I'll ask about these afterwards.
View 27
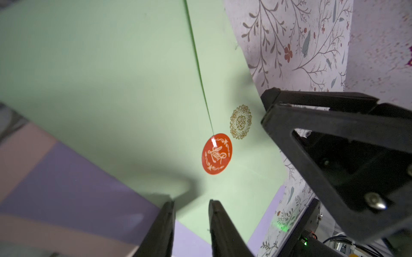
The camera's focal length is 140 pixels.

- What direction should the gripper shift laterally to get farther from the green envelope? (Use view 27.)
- Right.
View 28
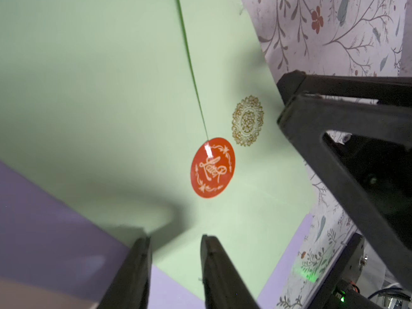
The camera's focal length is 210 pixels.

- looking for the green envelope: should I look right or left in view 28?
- Left.
